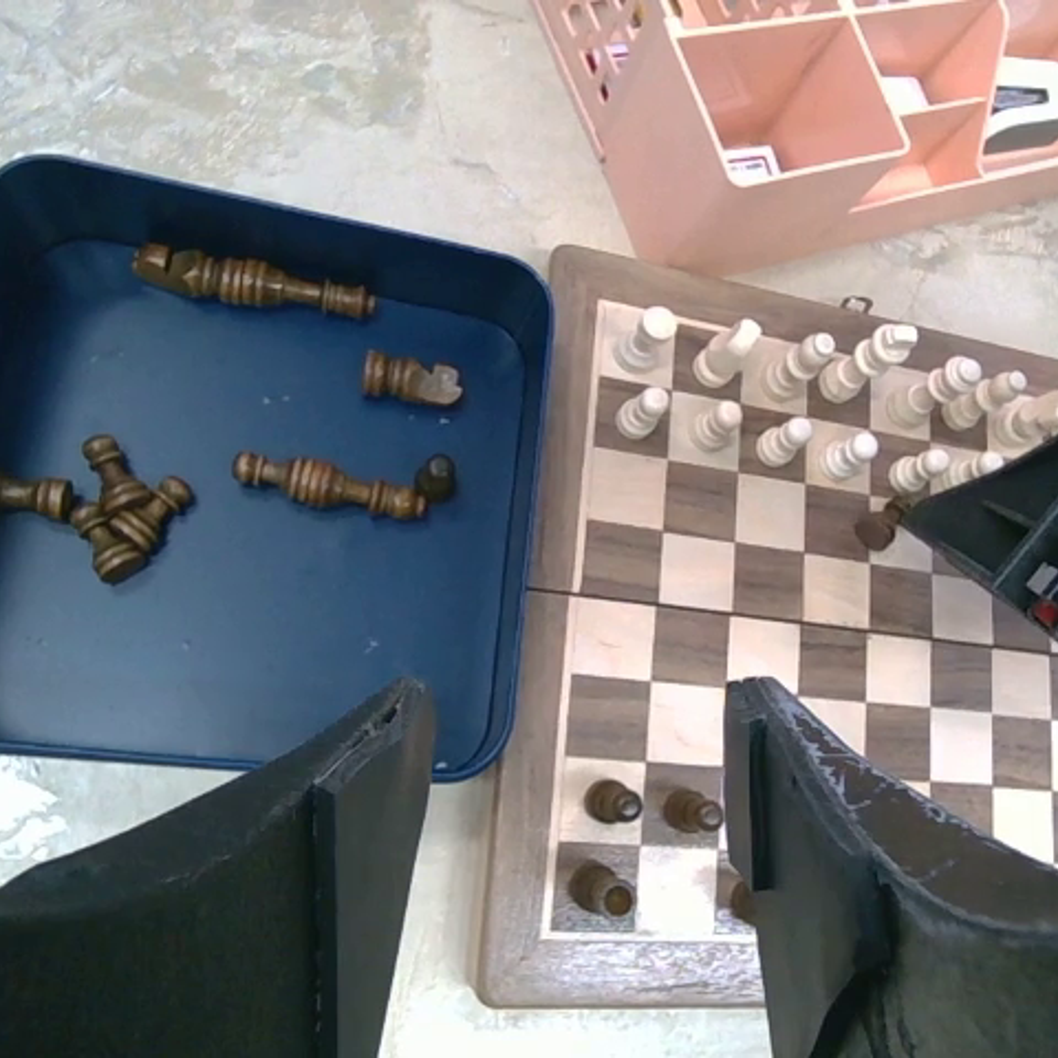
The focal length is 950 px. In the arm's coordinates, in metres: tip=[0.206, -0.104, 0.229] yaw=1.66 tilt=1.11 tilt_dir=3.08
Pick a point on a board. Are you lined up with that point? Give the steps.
Board: pixel (706, 583)
Spot straight below the gripper: (436, 748)
Gap right in the picture ≈ 0.098 m
Gap up in the picture ≈ 0.064 m
Picture right, in the arm's axes = (cos(yaw), sin(yaw)) = (cos(1.66), sin(1.66)) = (-0.089, 0.996)
Picture up, in the arm's axes = (-sin(yaw), cos(yaw)) = (-0.996, -0.089)
Move = gap right × picture right + gap up × picture up = 0.098 × (-0.089, 0.996) + 0.064 × (-0.996, -0.089) = (-0.072, 0.092) m
Goal = tip + move = (0.206, -0.104) + (-0.072, 0.092) = (0.134, -0.012) m
Length of the move = √((-0.072)² + 0.092²) = 0.117 m
Lined up (within 0.02 m)? 0.117 ≥ 0.02, so no
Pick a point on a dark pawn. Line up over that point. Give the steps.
Dark pawn: pixel (435, 483)
Spot straight below the gripper: (436, 748)
Gap right in the picture ≈ -0.008 m
Gap up in the picture ≈ 0.095 m
Picture right, in the arm's axes = (cos(yaw), sin(yaw)) = (cos(1.66), sin(1.66)) = (-0.089, 0.996)
Picture up, in the arm's axes = (-sin(yaw), cos(yaw)) = (-0.996, -0.089)
Move = gap right × picture right + gap up × picture up = -0.008 × (-0.089, 0.996) + 0.095 × (-0.996, -0.089) = (-0.094, -0.016) m
Goal = tip + move = (0.206, -0.104) + (-0.094, -0.016) = (0.112, -0.120) m
Length of the move = √((-0.094)² + (-0.016)²) = 0.095 m
Lined up before moving (within 0.02 m)? 0.095 ≥ 0.02, so no
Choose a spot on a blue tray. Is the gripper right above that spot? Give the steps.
Blue tray: pixel (195, 666)
Spot straight below the gripper: (436, 748)
Gap right in the picture ≈ -0.085 m
Gap up in the picture ≈ 0.026 m
Picture right, in the arm's axes = (cos(yaw), sin(yaw)) = (cos(1.66), sin(1.66)) = (-0.089, 0.996)
Picture up, in the arm's axes = (-sin(yaw), cos(yaw)) = (-0.996, -0.089)
Move = gap right × picture right + gap up × picture up = -0.085 × (-0.089, 0.996) + 0.026 × (-0.996, -0.089) = (-0.018, -0.087) m
Goal = tip + move = (0.206, -0.104) + (-0.018, -0.087) = (0.188, -0.191) m
Length of the move = √((-0.018)² + (-0.087)²) = 0.089 m
Lined up (within 0.02 m)? 0.089 ≥ 0.02, so no
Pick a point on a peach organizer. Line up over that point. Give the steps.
Peach organizer: pixel (699, 78)
Spot straight below the gripper: (436, 748)
Gap right in the picture ≈ 0.079 m
Gap up in the picture ≈ 0.257 m
Picture right, in the arm's axes = (cos(yaw), sin(yaw)) = (cos(1.66), sin(1.66)) = (-0.089, 0.996)
Picture up, in the arm's axes = (-sin(yaw), cos(yaw)) = (-0.996, -0.089)
Move = gap right × picture right + gap up × picture up = 0.079 × (-0.089, 0.996) + 0.257 × (-0.996, -0.089) = (-0.263, 0.056) m
Goal = tip + move = (0.206, -0.104) + (-0.263, 0.056) = (-0.057, -0.048) m
Length of the move = √((-0.263)² + 0.056²) = 0.269 m
Lined up before moving (within 0.02 m)? 0.269 ≥ 0.02, so no
